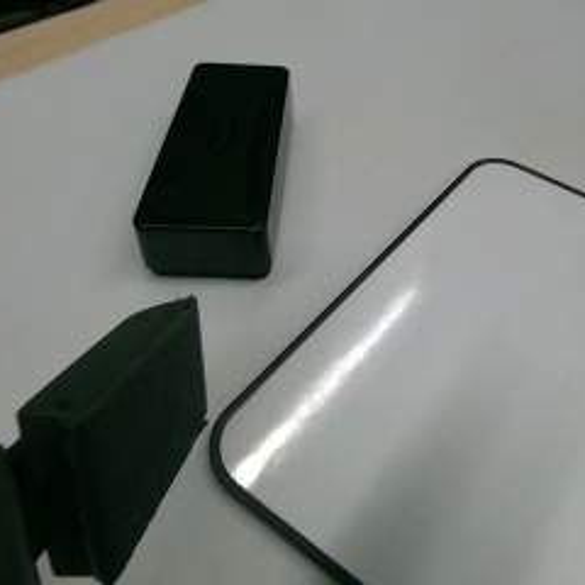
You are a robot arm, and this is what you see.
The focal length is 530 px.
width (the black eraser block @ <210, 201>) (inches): 2.0
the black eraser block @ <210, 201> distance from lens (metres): 0.201
